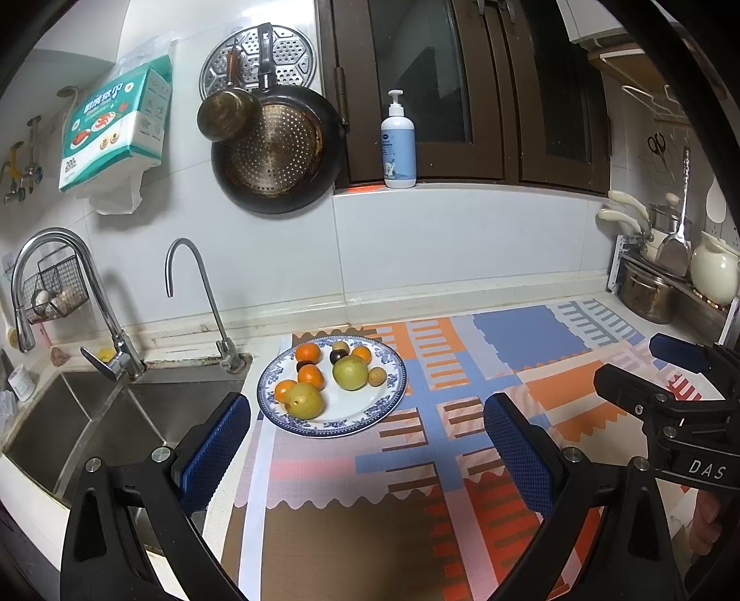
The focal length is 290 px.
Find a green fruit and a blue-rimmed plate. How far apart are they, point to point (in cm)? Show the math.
Green fruit: at (350, 370), depth ≈ 37.7 cm
Blue-rimmed plate: at (350, 412), depth ≈ 35.8 cm
Gap in the image plane ≈ 5.3 cm
Depth gap = 37.7 - 35.8 = 1.9 cm
Distance = √(gap in the image plane² + depth gap²) = √(5.3² + 1.9²) = 5.6 cm
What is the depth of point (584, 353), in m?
0.40
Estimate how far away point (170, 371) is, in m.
0.48
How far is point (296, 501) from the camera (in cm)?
24.7
